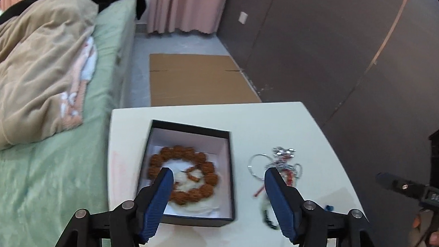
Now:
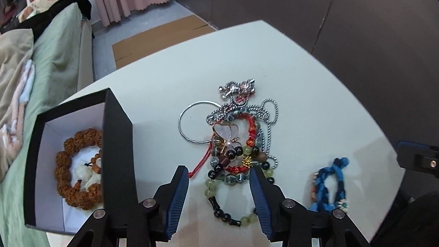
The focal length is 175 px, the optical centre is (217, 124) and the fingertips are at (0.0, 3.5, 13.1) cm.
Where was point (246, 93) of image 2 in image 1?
[288, 157]
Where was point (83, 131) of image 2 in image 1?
[185, 147]
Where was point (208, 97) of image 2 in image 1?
[264, 152]
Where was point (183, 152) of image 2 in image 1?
[249, 181]
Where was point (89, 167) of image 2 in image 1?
[185, 174]
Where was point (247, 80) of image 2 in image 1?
[288, 149]
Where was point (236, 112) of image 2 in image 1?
[282, 167]
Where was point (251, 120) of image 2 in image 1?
[290, 174]
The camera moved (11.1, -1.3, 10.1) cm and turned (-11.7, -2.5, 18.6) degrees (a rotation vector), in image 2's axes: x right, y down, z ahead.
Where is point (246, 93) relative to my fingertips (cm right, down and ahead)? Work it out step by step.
Match in image 1: (288, 157)
Lens distortion: too large to triangulate
Estimated depth ≈ 19.1 cm
Right of the camera = (x - centre x) * depth / focal length = (246 - 217) * 19.1 / 175 = 3.2 cm
Down from the camera = (y - centre y) * depth / focal length = (93 - 124) * 19.1 / 175 = -3.4 cm
From the fingertips = (right, down, depth) - fingertips = (3.2, -3.4, 19.1) - (0.0, 3.5, 13.1) = (3.2, -6.9, 6.0) cm
Between the fingers? no
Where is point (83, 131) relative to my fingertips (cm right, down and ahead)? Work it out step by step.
Match in image 1: (185, 147)
Lens distortion: too large to triangulate
Estimated depth ≈ 14.8 cm
Right of the camera ≈ -14.5 cm
Down from the camera ≈ 0.7 cm
From the fingertips = (right, down, depth) - fingertips = (-14.5, 0.7, 14.8) - (0.0, 3.5, 13.1) = (-14.5, -2.8, 1.7) cm
Between the fingers? no
